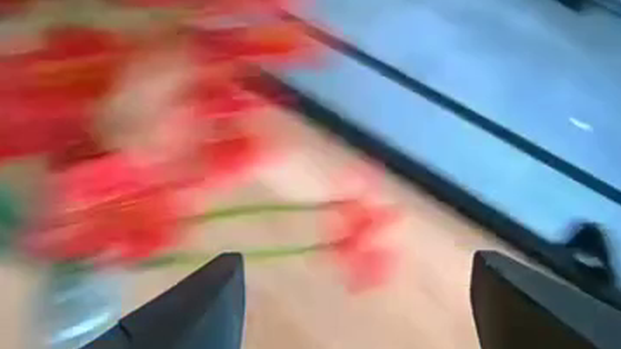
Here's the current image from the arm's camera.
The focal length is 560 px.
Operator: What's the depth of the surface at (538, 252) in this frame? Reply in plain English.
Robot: In this image, the depth of the surface at (538, 252) is roughly 53.1cm.
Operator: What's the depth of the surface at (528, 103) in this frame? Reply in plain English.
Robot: In this image, the depth of the surface at (528, 103) is roughly 202.4cm.
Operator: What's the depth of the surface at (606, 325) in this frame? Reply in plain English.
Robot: In this image, the depth of the surface at (606, 325) is roughly 7.3cm.
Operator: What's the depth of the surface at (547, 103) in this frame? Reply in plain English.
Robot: In this image, the depth of the surface at (547, 103) is roughly 204.0cm.
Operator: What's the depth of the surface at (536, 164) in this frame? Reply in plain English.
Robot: In this image, the depth of the surface at (536, 164) is roughly 185.7cm.
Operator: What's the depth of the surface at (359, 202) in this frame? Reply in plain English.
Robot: In this image, the depth of the surface at (359, 202) is roughly 54.9cm.
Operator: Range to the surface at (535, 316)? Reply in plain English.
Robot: From the viewpoint of this photo, the surface at (535, 316) is 8.6cm away.
